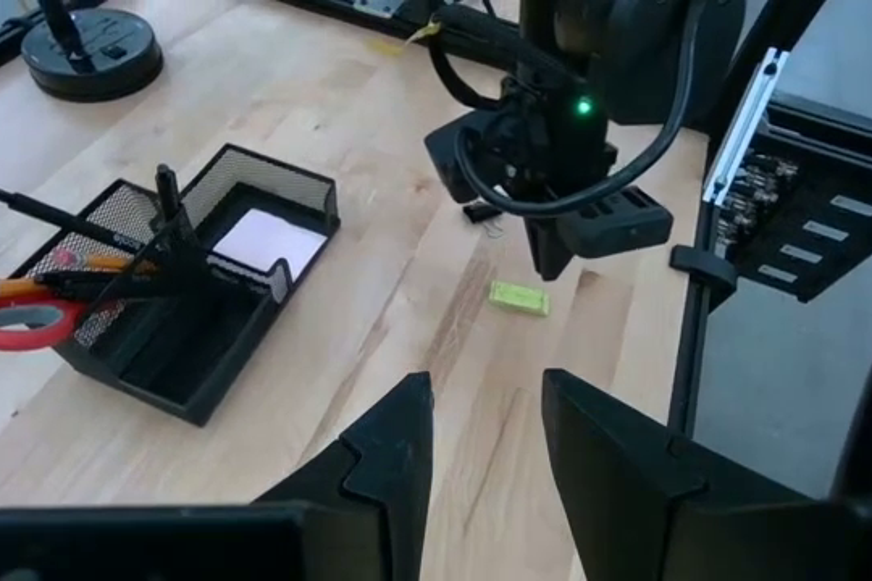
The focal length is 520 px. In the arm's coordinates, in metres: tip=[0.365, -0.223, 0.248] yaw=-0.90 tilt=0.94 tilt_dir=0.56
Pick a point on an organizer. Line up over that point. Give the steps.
Organizer: pixel (163, 347)
Where the gripper would land: (394, 552)
Offset right in the image ≈ -0.173 m
Offset up in the image ≈ 0.131 m
Image right, in the arm's axes = (cos(yaw), sin(yaw)) = (cos(-0.90), sin(-0.90)) = (0.622, -0.783)
Image up, in the arm's axes = (-sin(yaw), cos(yaw)) = (0.783, 0.622)
Move = offset right × image right + offset up × image up = -0.173 × (0.622, -0.783) + 0.131 × (0.783, 0.622) = (-0.005, 0.217) m
Target = tip + move = (0.365, -0.223) + (-0.005, 0.217) = (0.360, -0.006) m
Distance to move = √((-0.005)² + 0.217²) = 0.217 m
Lined up to begin with (within 0.02 m)? 0.217 ≥ 0.02, so no
